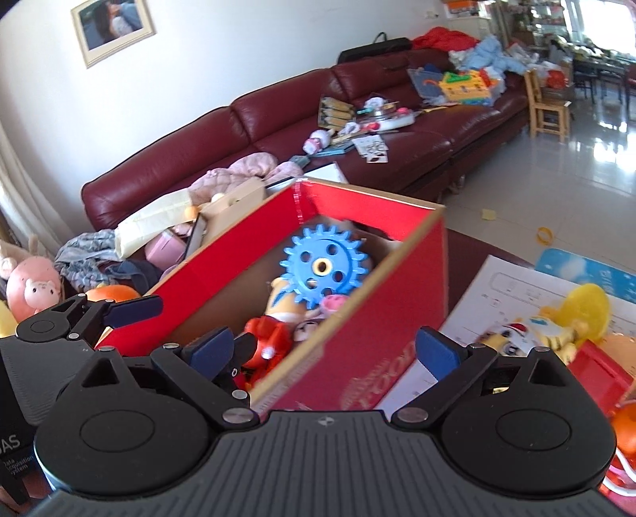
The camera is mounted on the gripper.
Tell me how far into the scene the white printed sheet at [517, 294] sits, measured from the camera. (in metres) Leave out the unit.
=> 0.44
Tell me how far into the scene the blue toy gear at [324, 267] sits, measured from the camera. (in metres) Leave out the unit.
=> 0.42
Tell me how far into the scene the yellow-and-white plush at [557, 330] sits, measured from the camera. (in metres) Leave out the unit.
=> 0.30
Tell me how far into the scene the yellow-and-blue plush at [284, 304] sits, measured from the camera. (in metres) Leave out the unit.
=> 0.43
